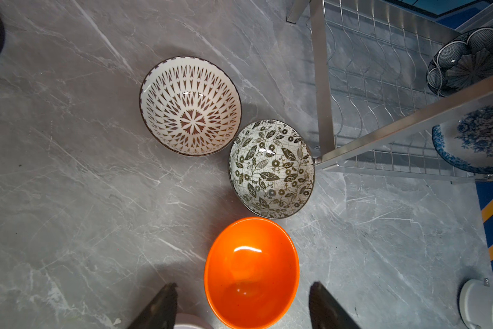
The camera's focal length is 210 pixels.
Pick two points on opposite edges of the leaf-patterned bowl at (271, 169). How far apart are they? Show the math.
Physical size ≈ 11.7 cm
Opposite edges: (253, 122), (290, 215)
Apparent size = √((290 - 253)² + (215 - 122)²) = 100 px
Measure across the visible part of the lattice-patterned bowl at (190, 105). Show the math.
Physical size ≈ 11.3 cm
Opposite edges: (140, 106), (240, 106)
Apparent size = 240 - 140 = 100 px
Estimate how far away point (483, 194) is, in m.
0.509
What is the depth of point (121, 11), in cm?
28.3
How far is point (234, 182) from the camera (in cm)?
24.6
